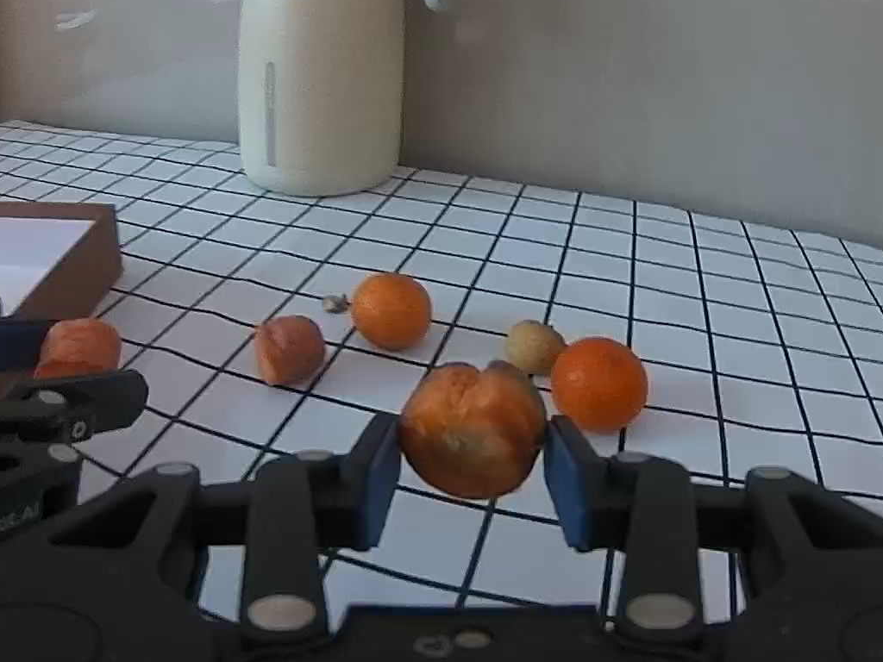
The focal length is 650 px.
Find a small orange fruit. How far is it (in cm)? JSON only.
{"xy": [597, 374], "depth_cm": 26.2}
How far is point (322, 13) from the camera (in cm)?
42.5
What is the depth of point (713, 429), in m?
0.280
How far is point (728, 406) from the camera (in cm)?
29.6
